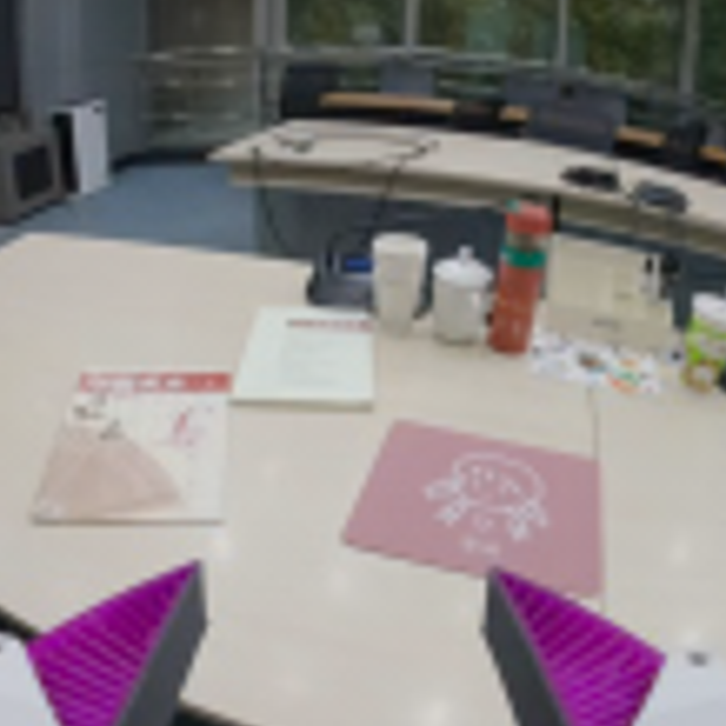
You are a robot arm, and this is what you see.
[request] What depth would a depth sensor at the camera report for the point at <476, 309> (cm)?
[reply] 85 cm or so.
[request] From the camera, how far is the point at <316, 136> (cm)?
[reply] It's about 236 cm away.
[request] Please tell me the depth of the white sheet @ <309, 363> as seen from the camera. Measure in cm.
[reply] The camera is 80 cm from the white sheet @ <309, 363>.
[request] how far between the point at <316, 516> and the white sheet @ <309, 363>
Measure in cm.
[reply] Roughly 28 cm.
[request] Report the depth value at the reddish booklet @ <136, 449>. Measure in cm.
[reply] About 64 cm from the camera.
